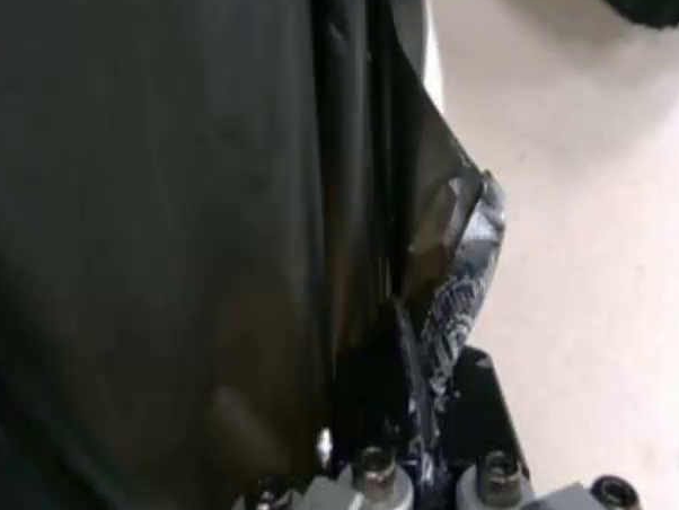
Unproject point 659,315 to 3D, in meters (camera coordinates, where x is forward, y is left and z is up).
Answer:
(0.404, -0.246, -0.035)

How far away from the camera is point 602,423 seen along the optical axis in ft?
1.54

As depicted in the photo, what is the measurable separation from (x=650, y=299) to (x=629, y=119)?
4.22 inches

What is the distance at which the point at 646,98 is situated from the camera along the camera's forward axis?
363 mm

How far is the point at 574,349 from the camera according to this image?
46.6 centimetres

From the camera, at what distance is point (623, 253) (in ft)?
1.34

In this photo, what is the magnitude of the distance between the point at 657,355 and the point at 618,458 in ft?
0.32

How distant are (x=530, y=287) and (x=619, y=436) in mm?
126

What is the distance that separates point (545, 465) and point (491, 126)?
26.6cm

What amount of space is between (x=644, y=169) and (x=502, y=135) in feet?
0.36

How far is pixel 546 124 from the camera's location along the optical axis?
417 mm

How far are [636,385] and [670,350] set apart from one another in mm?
40

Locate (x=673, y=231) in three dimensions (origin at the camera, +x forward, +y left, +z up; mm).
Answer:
(378, -239, 12)

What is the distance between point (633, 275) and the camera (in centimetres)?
40.8

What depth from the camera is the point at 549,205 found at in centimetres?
43.8

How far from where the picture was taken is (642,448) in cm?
45.0

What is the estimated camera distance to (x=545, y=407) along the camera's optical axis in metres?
0.51

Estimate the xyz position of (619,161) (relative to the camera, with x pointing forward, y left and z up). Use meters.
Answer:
(0.388, -0.203, 0.050)
